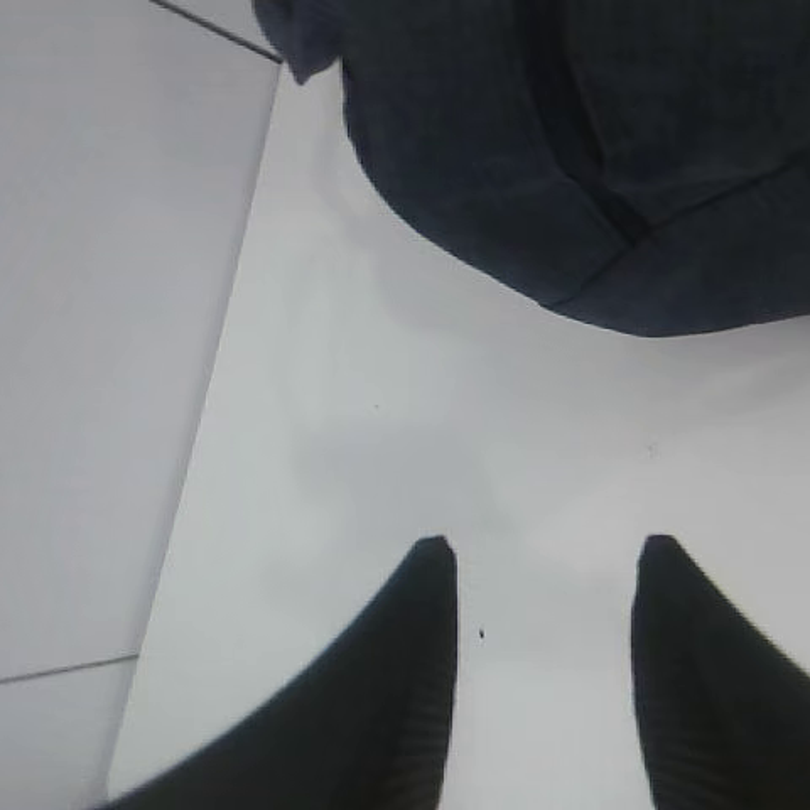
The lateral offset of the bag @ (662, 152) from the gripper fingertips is twenty-five millimetres to the right.
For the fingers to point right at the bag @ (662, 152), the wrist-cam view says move up.
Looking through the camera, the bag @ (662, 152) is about one hundred seventy millimetres away.
